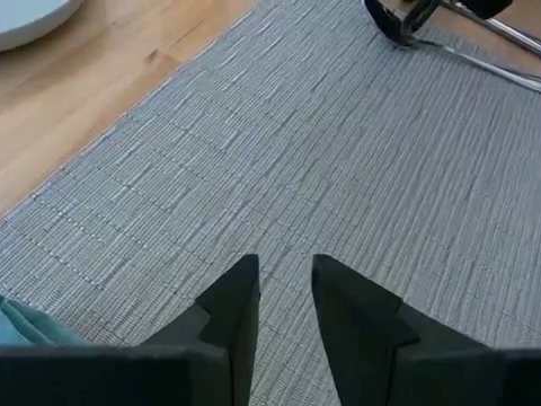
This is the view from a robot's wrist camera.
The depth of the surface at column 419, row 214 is 9.2 inches.
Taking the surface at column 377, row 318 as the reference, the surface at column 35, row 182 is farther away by 5.4 inches.
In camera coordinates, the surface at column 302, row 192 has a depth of 9.0 inches.
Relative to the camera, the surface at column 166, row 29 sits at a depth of 11.3 inches.
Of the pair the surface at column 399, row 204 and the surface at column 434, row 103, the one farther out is the surface at column 434, row 103.
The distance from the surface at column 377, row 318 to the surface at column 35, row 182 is 8.3 inches.
